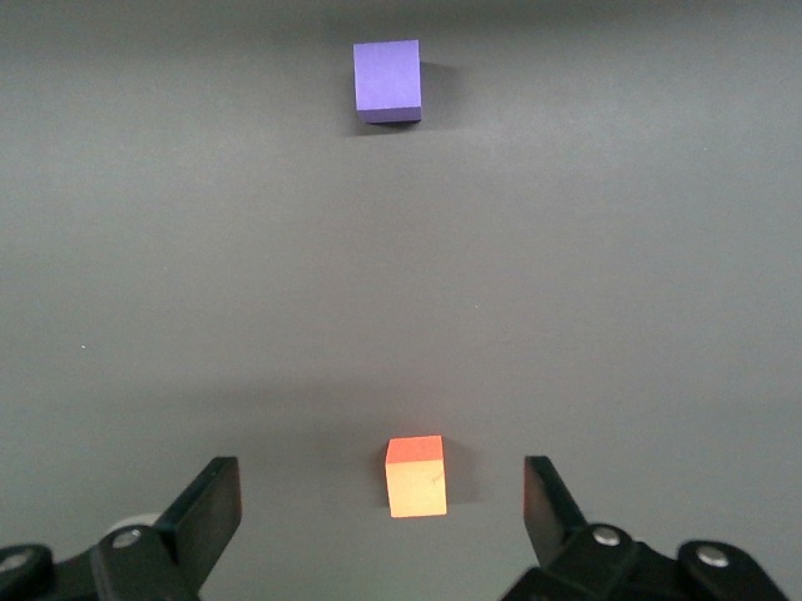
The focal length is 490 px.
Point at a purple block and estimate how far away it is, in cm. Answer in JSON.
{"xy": [385, 65], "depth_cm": 45.1}
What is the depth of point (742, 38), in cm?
48.1
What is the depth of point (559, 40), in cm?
49.1
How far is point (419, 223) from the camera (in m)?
0.526
